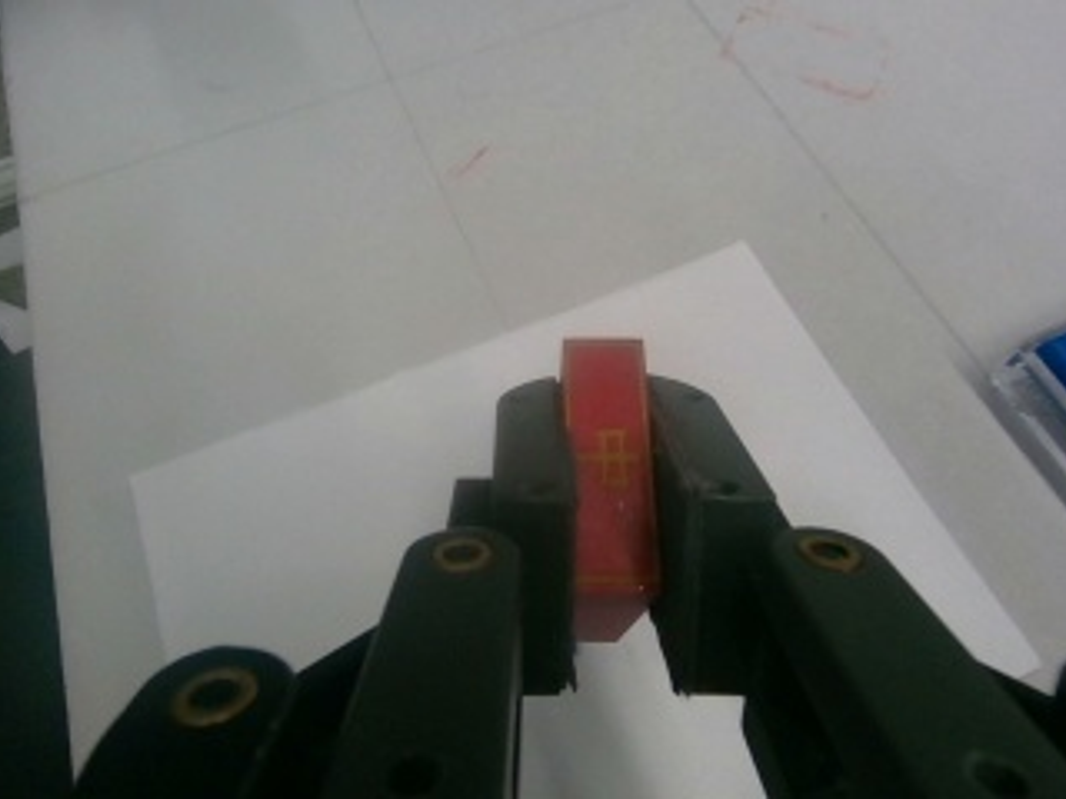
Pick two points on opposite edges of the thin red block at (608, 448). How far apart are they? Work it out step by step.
True size: about 4.0 cm
Edges: (602, 339), (619, 638)
Size in the image = sqrt((619 - 602)^2 + (638 - 339)^2) = 299 px
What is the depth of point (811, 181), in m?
0.183
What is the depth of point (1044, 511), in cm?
14.4
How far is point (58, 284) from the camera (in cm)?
18.1
